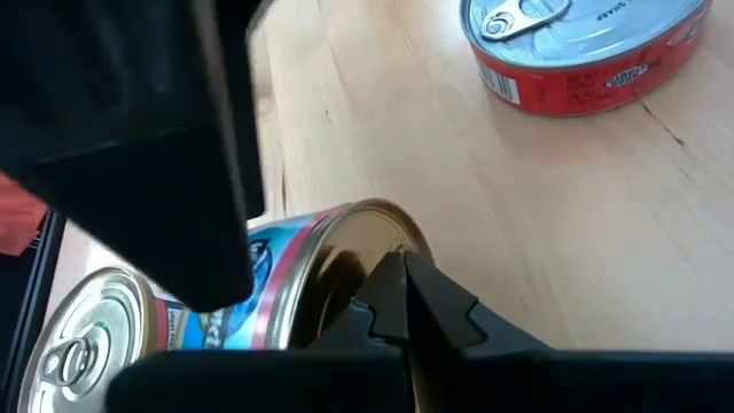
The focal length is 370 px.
1. Please tell me the depth of the red-labelled can located at (x=585, y=46) as seen from the camera.
A) 130 millimeters B) 230 millimeters
A) 130 millimeters
2. Depth order question: does the silver lid located at (x=93, y=333) come after pixel (x=682, y=218) going away from the camera?
A) No B) Yes
B) Yes
3. How far away does pixel (x=218, y=296) sit from the point where this was shot?
A) 38 millimeters B) 70 millimeters
B) 70 millimeters
4. How far does pixel (x=632, y=227) lie from the point of view of this shot?
A) 63 millimeters B) 128 millimeters C) 259 millimeters D) 524 millimeters
B) 128 millimeters
5. What's the distance to pixel (x=180, y=32) from the camera position?
A) 31 millimeters B) 48 millimeters
B) 48 millimeters
6. What distance separates pixel (x=154, y=274) from the camera?
A) 138 millimeters B) 203 millimeters C) 94 millimeters D) 64 millimeters
D) 64 millimeters
7. Where along the depth axis is pixel (x=255, y=44), counting from the camera?
A) 294 millimeters B) 166 millimeters
A) 294 millimeters
